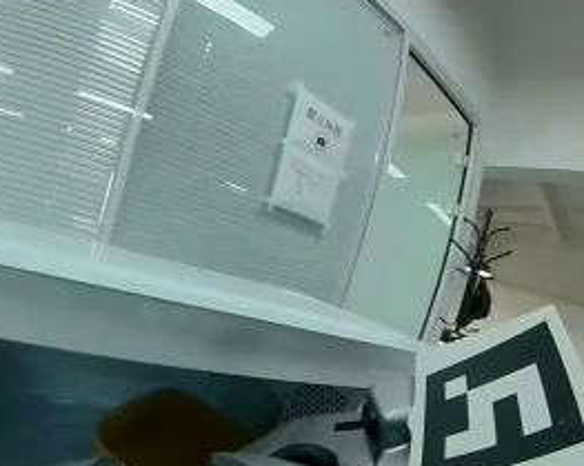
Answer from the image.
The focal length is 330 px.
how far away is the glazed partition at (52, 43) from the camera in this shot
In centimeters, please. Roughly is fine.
~71 cm
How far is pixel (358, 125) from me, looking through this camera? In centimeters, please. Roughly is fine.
~150 cm
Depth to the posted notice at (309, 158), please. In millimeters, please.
~1318 mm
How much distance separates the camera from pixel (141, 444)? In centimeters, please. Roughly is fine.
~24 cm
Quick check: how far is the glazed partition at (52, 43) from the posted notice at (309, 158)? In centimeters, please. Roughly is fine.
~94 cm
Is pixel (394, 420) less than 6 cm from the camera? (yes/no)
no
